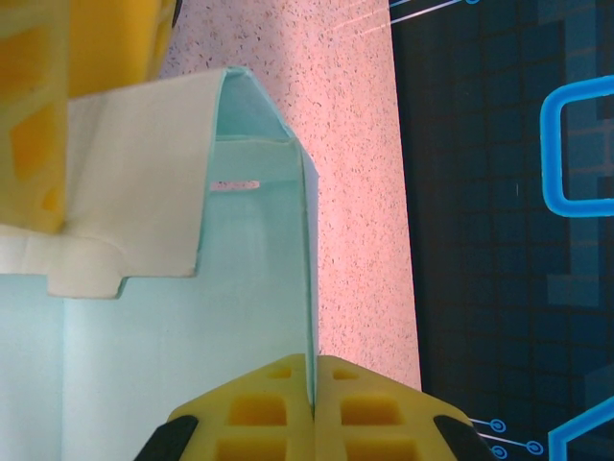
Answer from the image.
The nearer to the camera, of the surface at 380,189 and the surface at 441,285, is the surface at 380,189.
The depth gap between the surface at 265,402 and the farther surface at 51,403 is 0.06 m.
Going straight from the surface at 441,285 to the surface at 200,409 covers 0.45 m.
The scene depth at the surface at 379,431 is 0.06 m.
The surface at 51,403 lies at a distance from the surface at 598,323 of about 0.48 m.
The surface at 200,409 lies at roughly 0.07 m from the camera.
